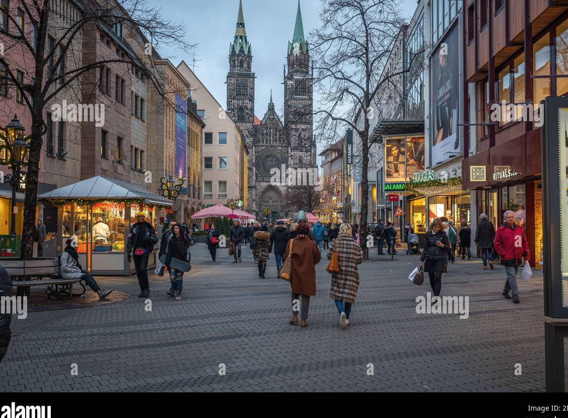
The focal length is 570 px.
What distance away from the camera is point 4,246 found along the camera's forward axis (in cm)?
1805

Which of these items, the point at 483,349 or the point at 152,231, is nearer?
the point at 483,349

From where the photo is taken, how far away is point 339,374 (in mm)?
6436

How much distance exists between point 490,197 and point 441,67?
30.6ft

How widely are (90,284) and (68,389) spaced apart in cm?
711

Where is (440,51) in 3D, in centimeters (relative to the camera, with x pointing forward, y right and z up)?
(3071, 848, 859)

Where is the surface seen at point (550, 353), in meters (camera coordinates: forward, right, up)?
(5.24, 2.46, -1.33)

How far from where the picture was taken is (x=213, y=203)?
73.6 m

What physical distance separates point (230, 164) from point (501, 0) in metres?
54.6

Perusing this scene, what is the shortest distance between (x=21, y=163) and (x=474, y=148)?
760 inches

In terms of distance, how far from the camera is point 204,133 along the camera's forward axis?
241 feet

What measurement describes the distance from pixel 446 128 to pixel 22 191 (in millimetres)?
20534

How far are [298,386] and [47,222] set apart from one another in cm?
2319

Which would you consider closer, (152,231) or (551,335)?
(551,335)

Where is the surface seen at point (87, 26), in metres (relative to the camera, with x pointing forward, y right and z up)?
(29.89, -10.28, 9.51)

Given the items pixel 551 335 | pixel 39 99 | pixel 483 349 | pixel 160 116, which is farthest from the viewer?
pixel 160 116

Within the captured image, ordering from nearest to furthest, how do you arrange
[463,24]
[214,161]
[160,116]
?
[463,24] → [160,116] → [214,161]

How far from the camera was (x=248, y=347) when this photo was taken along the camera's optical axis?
7.87m

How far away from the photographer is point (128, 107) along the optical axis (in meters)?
36.4

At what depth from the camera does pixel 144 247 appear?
13.4 metres

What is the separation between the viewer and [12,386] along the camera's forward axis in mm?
6034

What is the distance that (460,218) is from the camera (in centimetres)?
3063
